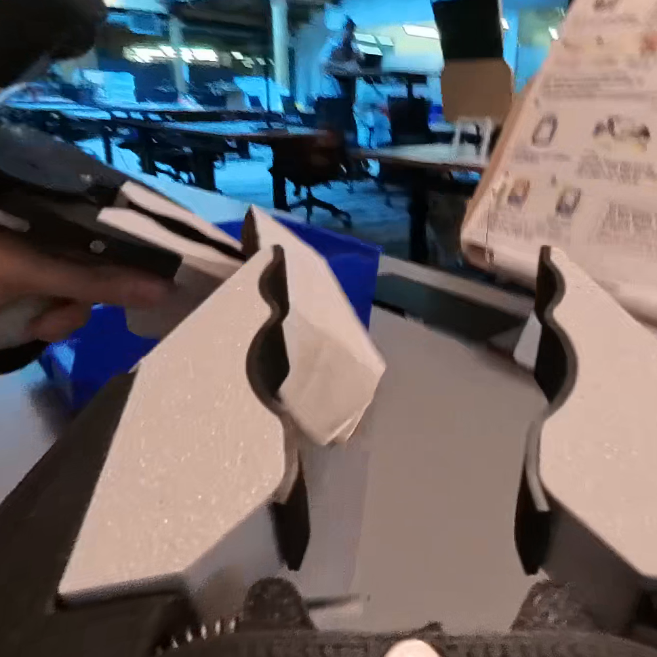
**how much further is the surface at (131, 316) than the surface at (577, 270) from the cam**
195 millimetres

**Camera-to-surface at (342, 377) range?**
198 millimetres

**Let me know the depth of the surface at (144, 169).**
4891 millimetres

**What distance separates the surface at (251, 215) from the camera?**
293 millimetres

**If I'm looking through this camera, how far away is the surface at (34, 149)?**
283 millimetres

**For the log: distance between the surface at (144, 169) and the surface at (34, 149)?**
4983 millimetres

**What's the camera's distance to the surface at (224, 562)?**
70 millimetres

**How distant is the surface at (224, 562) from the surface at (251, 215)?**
242 millimetres

